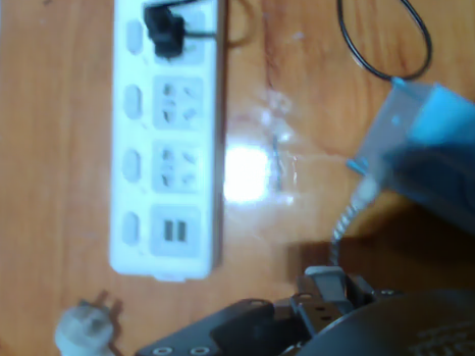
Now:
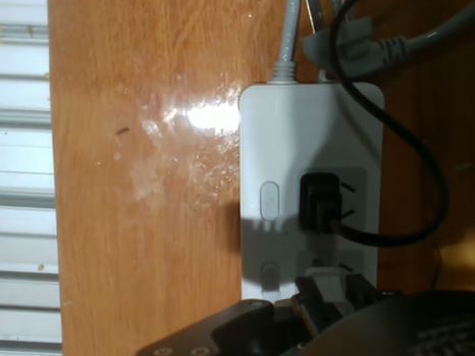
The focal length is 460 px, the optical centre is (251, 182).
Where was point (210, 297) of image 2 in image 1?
[103, 139]
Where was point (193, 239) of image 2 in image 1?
[93, 91]
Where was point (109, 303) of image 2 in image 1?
[27, 141]
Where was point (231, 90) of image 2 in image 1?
out of view
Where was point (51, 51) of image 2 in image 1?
out of view
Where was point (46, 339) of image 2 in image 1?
out of view
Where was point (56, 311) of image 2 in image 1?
out of view
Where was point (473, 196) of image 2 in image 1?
[307, 62]
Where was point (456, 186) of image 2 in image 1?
[294, 54]
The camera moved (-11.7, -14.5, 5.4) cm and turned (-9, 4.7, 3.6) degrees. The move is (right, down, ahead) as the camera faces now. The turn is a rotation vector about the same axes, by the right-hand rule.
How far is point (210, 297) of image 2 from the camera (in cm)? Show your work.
Same point in image 1: (103, 139)
Lens distortion: small
Corrected for the turn = (103, 139) rotated by (9, -4.7, -3.6) degrees = (51, 73)
Disparity in y = 73 − 297 = -224 px
Pixels from centre = 73 − 182 = -109 px
Depth = (focal length × move down − pixels from centre × move ahead) / disparity = (460 × (-14.5) − (-109) × 5.4) / (-224) = (-6670 − (-588.6)) / (-224) = -6081.4 / (-224) = 27.1 cm
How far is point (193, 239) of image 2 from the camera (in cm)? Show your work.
Same point in image 1: (93, 91)
Lens distortion: small
Corrected for the turn = (93, 91) rotated by (9, -4.7, -3.6) degrees = (33, 21)
Disparity in y = 21 − 239 = -218 px
Pixels from centre = 21 − 182 = -161 px
Depth = (focal length × move down − pixels from centre × move ahead) / disparity = (460 × (-14.5) − (-161) × 5.4) / (-218) = (-6670 − (-869.4)) / (-218) = -5800.6 / (-218) = 26.6 cm
